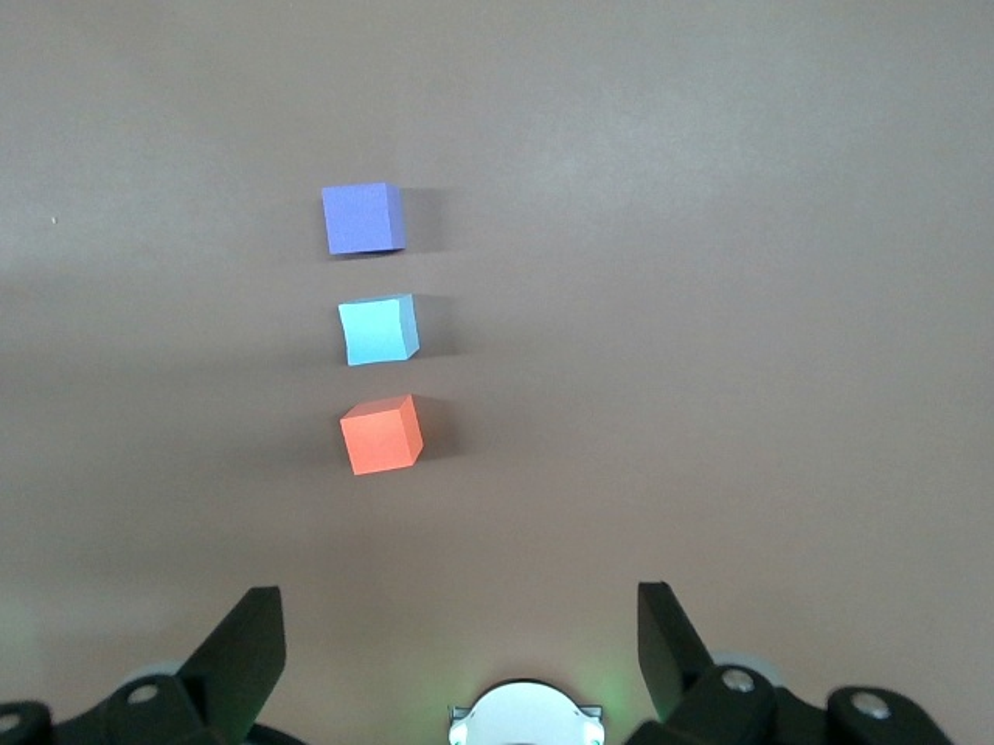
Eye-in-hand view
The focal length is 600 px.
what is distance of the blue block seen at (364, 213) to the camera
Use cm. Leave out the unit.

54.9

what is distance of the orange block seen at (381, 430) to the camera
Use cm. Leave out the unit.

59.8

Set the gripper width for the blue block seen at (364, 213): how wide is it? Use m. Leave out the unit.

0.069

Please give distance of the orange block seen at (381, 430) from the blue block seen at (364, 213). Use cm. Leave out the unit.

20.9

